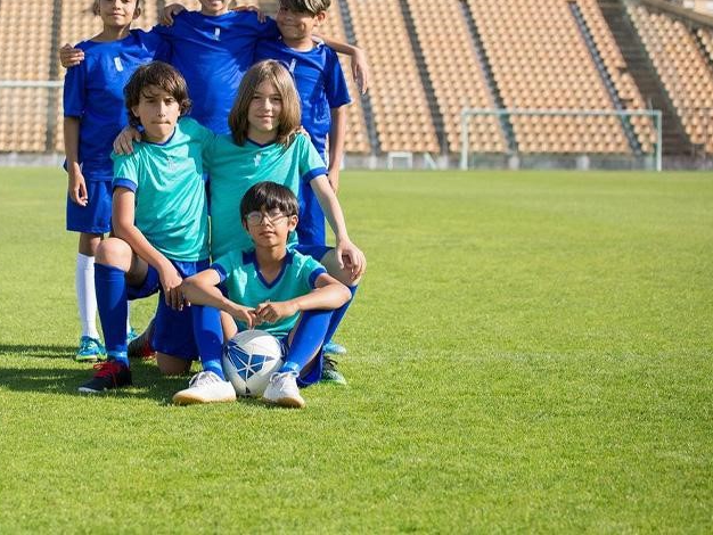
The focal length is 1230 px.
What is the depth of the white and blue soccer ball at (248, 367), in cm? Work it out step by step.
Edges: (252, 329), (252, 397)
True size ≈ 29.2 cm
Apparent size = 397 - 329 = 68 px
Distance from the camera = focal length × true size / apparent size = 1230 × 29.2 / 68 = 528.2 cm
